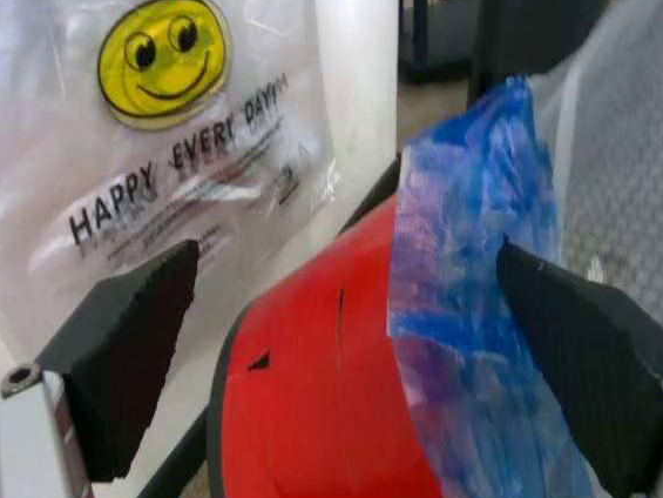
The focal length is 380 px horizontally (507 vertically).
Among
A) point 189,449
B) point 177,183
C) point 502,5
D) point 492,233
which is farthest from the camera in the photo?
point 502,5

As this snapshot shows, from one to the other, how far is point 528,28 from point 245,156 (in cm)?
61.1

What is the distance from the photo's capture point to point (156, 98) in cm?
28.3

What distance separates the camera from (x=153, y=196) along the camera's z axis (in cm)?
29.0

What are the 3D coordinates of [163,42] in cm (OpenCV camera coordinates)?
(-12.6, -11.6, 28.0)

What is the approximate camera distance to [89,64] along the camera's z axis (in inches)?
9.54

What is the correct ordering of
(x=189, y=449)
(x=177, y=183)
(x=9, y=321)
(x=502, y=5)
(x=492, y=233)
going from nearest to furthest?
(x=492, y=233) → (x=9, y=321) → (x=177, y=183) → (x=189, y=449) → (x=502, y=5)

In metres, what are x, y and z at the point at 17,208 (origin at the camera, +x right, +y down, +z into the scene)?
(-0.186, -0.018, 0.215)

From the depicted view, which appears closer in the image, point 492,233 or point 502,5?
point 492,233

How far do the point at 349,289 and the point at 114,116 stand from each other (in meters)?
0.195

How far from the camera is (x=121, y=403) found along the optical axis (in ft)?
0.267

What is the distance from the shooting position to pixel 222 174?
335 millimetres

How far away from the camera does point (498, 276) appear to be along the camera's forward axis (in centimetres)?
13.2

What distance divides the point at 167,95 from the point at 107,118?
4.8 centimetres

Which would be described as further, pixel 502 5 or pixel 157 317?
pixel 502 5

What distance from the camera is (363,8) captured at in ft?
1.912

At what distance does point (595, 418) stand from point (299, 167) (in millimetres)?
354

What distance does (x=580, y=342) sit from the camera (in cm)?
9.4

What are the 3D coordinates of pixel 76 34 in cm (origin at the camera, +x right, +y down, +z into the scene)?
(-16.2, -10.2, 23.4)

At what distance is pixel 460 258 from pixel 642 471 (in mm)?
70

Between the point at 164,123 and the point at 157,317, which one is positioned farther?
the point at 164,123

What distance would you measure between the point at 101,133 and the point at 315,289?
0.173 m

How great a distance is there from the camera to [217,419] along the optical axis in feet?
0.744
